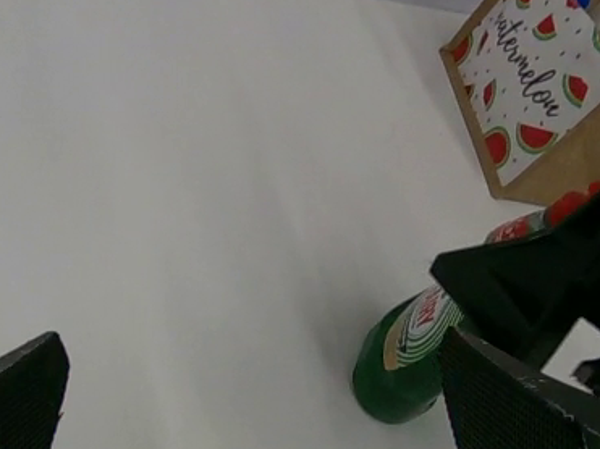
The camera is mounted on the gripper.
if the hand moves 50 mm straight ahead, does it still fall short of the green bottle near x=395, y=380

Yes

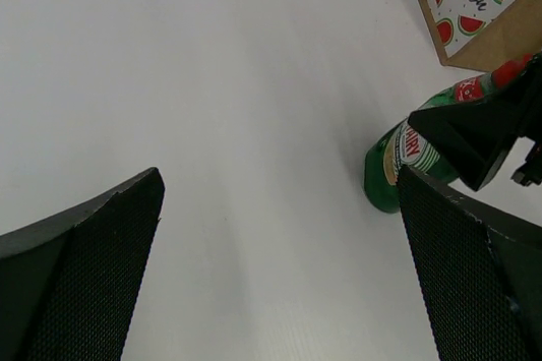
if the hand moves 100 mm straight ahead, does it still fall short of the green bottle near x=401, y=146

Yes

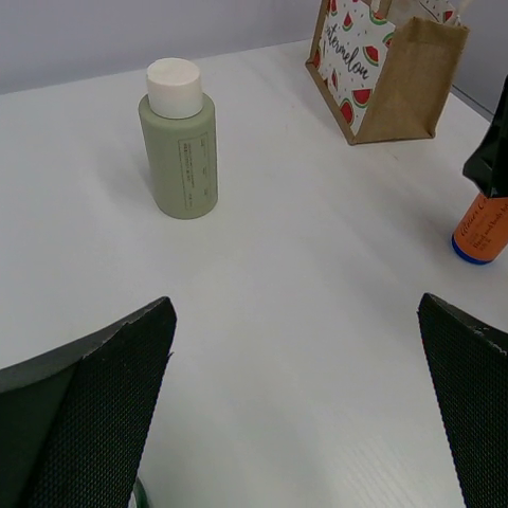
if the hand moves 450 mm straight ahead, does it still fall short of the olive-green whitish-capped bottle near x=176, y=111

No

